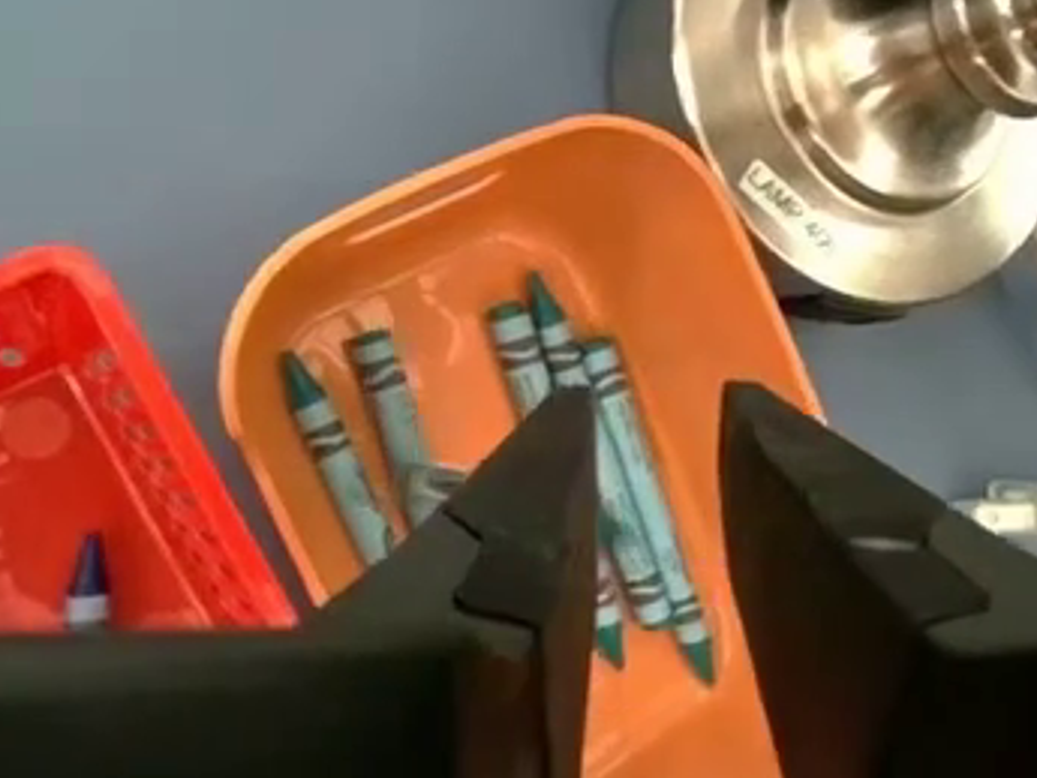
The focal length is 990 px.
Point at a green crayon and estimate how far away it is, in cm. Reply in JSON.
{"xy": [599, 352], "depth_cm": 23.8}
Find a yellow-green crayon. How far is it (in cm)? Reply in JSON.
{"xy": [512, 328], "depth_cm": 23.0}
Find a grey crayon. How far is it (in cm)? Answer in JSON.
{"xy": [638, 569], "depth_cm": 23.7}
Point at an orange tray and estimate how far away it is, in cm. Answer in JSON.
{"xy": [584, 202], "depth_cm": 22.0}
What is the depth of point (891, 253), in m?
0.244
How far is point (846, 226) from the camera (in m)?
0.239
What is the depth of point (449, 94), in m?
0.239
